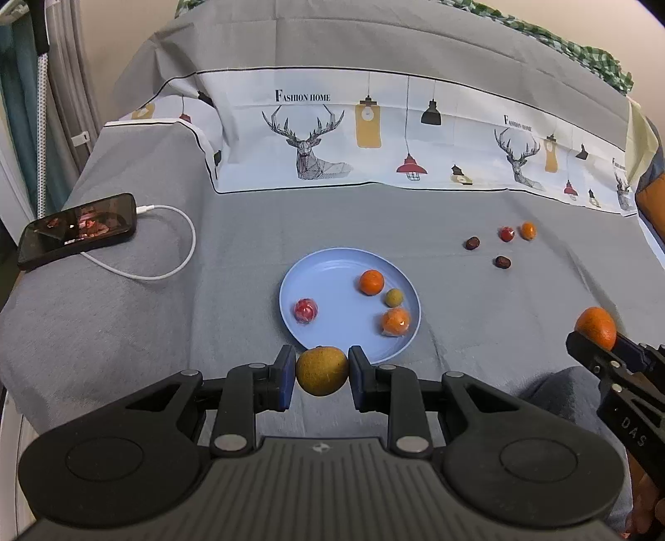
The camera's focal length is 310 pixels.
(1) Estimate depth: the brown fruit located at (322, 371).
Solution: approximately 13.3 cm
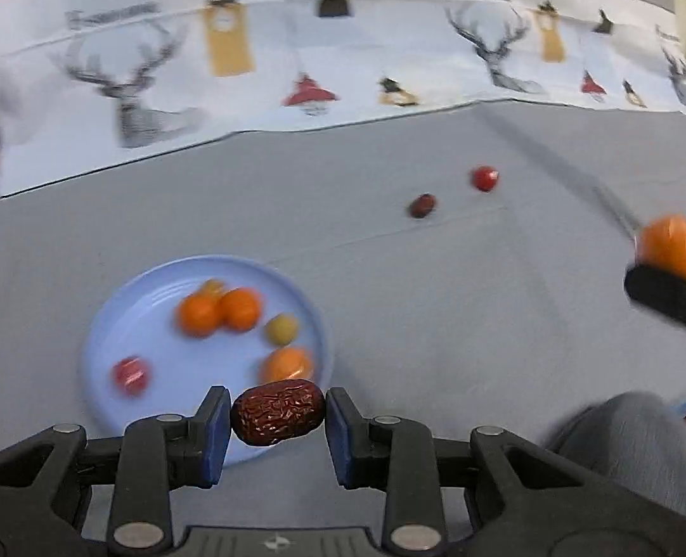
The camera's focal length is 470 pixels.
(2) Estimate depth: the yellowish round fruit located at (280, 329).
Solution: approximately 39.1 cm
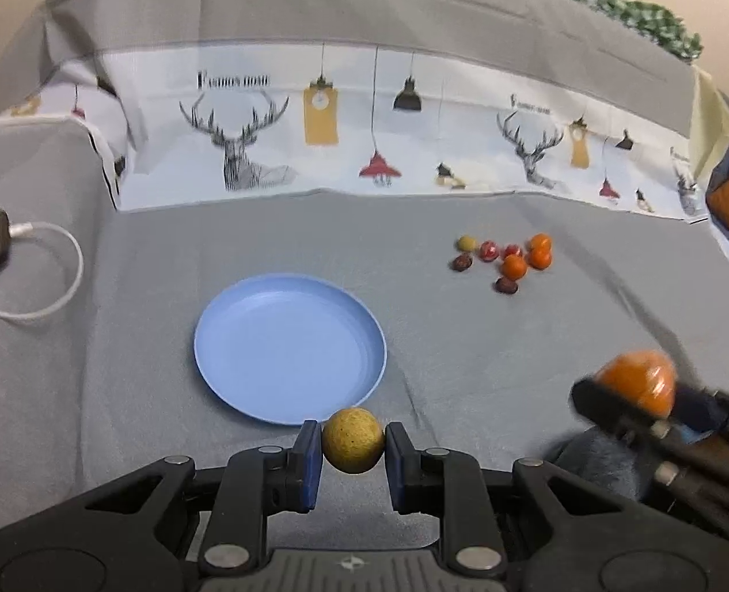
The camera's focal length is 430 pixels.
(3) Estimate depth: the grey cloth located at (541, 336).
Solution: approximately 53.9 cm
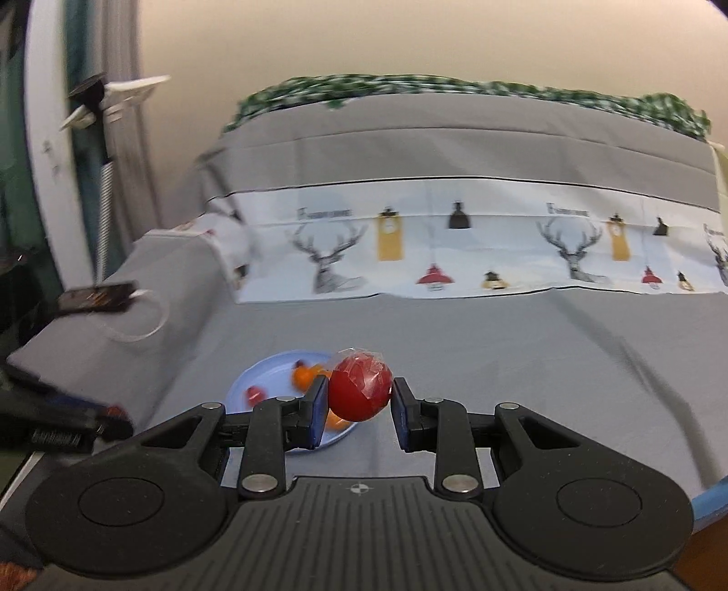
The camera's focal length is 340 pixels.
(4) Estimate depth: the point at (103, 100).
Solution: approximately 56.8 cm
